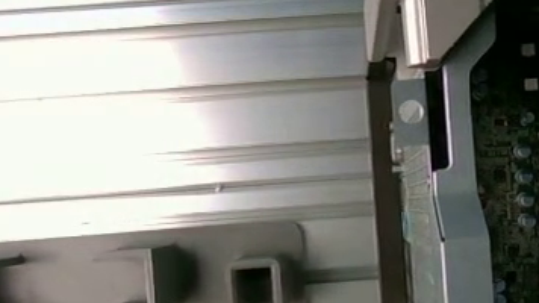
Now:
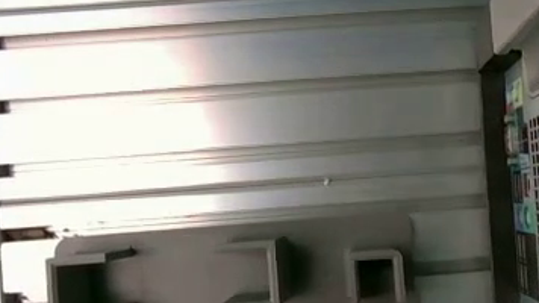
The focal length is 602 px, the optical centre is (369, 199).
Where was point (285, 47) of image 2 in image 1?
[176, 55]
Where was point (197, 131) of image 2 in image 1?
[92, 138]
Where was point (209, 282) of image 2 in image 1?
[99, 290]
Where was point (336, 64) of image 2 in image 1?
[228, 71]
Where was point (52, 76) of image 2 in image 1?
out of view
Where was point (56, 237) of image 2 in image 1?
out of view
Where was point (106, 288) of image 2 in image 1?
out of view
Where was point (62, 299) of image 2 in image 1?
out of view
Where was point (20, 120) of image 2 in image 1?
out of view
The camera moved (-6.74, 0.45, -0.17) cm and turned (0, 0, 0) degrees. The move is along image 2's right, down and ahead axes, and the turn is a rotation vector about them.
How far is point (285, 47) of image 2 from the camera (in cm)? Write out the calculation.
In image 1: (176, 55)
Lens distortion: small
Without the rotation = (176, 55) rotated by (0, 0, 0) degrees = (176, 55)
Disparity in x = 176 − 285 = -109 px
Pixels from centre = 176 − 369 = -193 px
Depth = (focal length × move right − pixels from centre × move ahead) ÷ disparity = (602 × (-6.74) − (-193) × (-0.17)) ÷ (-109) = (-4057.48 − 32.81) ÷ (-109) = -4090.29 ÷ (-109) = 37.5 cm
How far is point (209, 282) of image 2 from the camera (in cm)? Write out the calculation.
In image 1: (99, 290)
Lens distortion: small
Without the rotation = (99, 290) rotated by (0, 0, 0) degrees = (99, 290)
Disparity in x = 99 − 209 = -110 px
Pixels from centre = 99 − 369 = -270 px
Depth = (focal length × move right − pixels from centre × move ahead) ÷ disparity = (602 × (-6.74) − (-270) × (-0.17)) ÷ (-110) = (-4057.48 − 45.9) ÷ (-110) = -4103.38 ÷ (-110) = 37.3 cm
